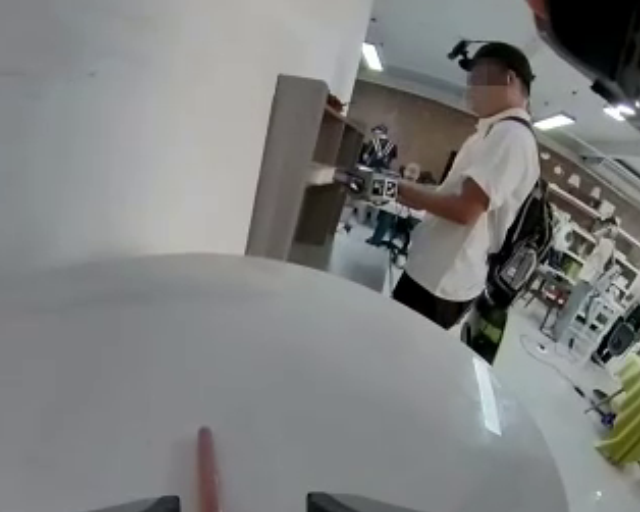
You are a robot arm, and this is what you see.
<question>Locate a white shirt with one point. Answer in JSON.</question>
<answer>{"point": [445, 251]}</answer>
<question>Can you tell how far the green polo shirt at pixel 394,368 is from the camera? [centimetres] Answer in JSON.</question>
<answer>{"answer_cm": null}</answer>
